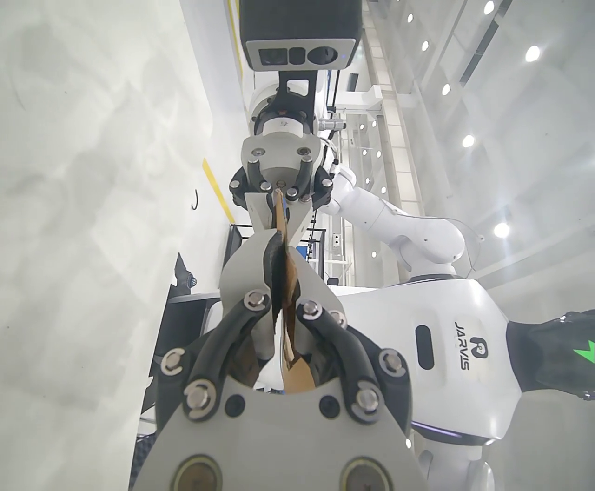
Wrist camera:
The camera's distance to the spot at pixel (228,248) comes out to 2524mm.
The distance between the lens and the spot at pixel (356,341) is 73mm.
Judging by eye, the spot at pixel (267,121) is 205mm from the camera.
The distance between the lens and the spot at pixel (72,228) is 202mm.
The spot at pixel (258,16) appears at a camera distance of 108mm.
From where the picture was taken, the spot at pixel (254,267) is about 104mm away.
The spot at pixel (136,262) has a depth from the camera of 301mm.
